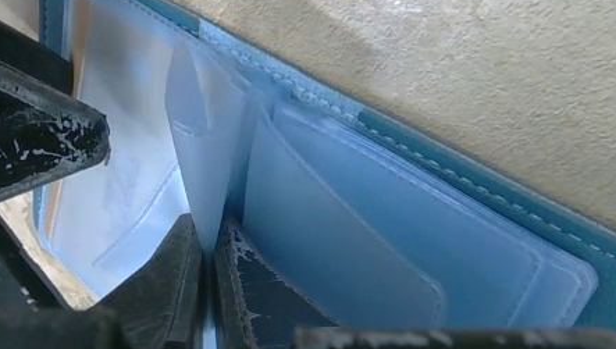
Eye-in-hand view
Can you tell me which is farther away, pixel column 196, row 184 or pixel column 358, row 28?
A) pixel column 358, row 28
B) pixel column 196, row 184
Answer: B
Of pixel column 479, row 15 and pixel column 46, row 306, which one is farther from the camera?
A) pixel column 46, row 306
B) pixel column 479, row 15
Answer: A
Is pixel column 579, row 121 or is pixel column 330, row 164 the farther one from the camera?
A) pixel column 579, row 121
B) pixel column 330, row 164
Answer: B
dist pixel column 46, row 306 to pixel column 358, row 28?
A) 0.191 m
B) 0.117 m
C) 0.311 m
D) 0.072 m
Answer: A
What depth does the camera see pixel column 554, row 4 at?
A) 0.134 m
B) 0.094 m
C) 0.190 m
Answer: B
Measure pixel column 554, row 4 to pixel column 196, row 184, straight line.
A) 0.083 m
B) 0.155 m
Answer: A
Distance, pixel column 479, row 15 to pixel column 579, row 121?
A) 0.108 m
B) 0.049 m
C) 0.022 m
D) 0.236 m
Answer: C
